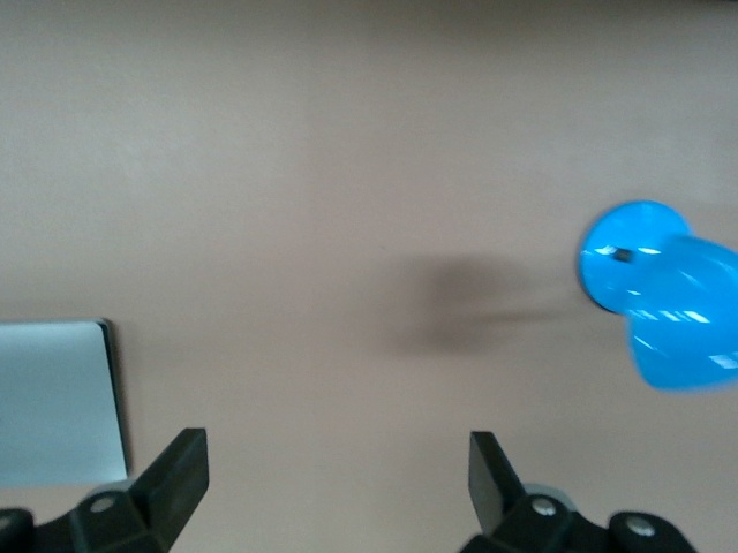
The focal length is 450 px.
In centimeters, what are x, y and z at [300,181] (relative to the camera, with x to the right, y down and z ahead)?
(-8.2, -11.1, 51.1)

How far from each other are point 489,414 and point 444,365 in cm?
9.0

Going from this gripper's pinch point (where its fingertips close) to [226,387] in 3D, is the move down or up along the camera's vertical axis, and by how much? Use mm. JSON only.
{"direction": "down", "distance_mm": 76}

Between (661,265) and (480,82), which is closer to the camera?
(661,265)

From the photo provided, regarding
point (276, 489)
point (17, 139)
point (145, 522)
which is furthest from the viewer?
point (276, 489)

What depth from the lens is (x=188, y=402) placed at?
1.810 ft

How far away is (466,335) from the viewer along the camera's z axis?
55.3 centimetres

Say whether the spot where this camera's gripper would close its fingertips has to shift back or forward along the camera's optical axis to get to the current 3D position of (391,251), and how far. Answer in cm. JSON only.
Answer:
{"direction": "forward", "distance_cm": 36.7}

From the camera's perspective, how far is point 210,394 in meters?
0.551

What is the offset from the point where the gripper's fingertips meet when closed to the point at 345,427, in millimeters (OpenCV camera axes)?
(-23, 131, 404)

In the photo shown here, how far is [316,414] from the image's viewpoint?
1.845 ft

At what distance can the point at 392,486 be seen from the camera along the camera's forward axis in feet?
1.921

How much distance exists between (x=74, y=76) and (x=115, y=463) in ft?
1.503

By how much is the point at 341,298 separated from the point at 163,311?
0.214 m

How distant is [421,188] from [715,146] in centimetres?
35.5

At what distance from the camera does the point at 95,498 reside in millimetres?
107

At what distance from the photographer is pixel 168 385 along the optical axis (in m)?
0.546

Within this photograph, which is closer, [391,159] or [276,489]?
[391,159]

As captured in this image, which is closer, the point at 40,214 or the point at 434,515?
the point at 40,214

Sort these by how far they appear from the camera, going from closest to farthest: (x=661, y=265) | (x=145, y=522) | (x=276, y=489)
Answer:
(x=145, y=522) < (x=661, y=265) < (x=276, y=489)

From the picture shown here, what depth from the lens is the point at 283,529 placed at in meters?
0.589

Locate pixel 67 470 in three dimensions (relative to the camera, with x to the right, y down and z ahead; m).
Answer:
(-0.380, 0.241, 0.552)

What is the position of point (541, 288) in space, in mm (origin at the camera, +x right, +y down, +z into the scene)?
(208, 13, 547)

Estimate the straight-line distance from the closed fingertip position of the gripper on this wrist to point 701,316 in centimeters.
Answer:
26.3

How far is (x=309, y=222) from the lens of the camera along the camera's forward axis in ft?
1.705

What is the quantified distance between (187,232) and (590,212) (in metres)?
0.477

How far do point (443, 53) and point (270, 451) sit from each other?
521 mm
